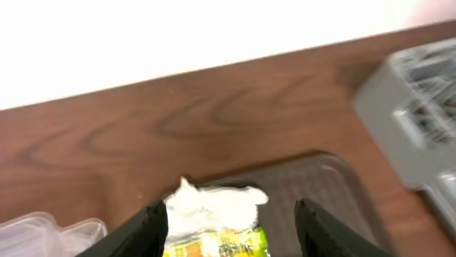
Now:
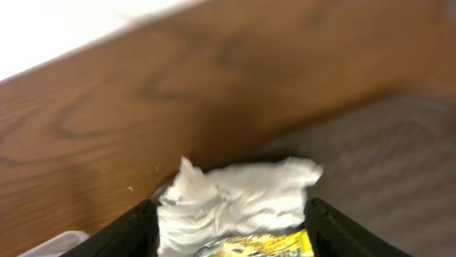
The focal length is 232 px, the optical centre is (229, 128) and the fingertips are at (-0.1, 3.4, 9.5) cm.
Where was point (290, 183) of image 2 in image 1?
[248, 201]
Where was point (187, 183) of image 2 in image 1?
[185, 193]
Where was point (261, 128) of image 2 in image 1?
[234, 165]
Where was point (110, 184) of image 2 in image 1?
[123, 191]
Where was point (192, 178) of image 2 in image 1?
[188, 191]
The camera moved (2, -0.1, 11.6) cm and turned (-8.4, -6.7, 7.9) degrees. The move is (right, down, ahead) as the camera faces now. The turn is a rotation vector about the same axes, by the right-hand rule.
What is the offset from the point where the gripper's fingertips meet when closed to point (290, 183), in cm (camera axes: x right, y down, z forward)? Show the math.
Same point in image 1: (248, 201)
Lens distortion: small
Without the rotation = (248, 201) rotated by (8.4, 6.7, -7.9) degrees = (282, 161)
Shift in y = 161 - 183 = -22 px
Pixels from centre = 161 - 128 = 33 px
Depth = (focal length × move down - pixels from centre × move ahead) / shift = (232 × (-0.1) - 33 × 11.6) / (-22) = (-23.2 - 382.8) / (-22) = -406 / (-22) = 18.5 cm
Right of the camera = (x - centre x) × depth / focal length = (290 - 229) × 18.5 / 232 = 4.9 cm
Down from the camera = (y - centre y) × depth / focal length = (183 - 128) × 18.5 / 232 = 4.4 cm
Offset = (right, down, depth) - fingertips = (4.9, 4.4, 18.5) - (-0.1, 3.4, 9.5) = (5.0, 1.0, 9.0) cm
Between the fingers? no
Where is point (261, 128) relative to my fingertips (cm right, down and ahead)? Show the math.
Same point in image 1: (234, 165)
Lens distortion: small
Without the rotation = (234, 165) rotated by (8.4, 6.7, -7.9) degrees = (264, 128)
Shift in x = 264 - 261 = 3 px, too small to triangulate
Estimated depth ≈ 21.9 cm
Right of the camera = (x - centre x) × depth / focal length = (261 - 229) × 21.9 / 232 = 3.0 cm
Down from the camera = (y - centre y) × depth / focal length = (128 - 128) × 21.9 / 232 = 0.0 cm
Offset = (right, down, depth) - fingertips = (3.0, 0.0, 21.9) - (-0.1, 3.4, 9.5) = (3.1, -3.4, 12.4) cm
Between the fingers? no
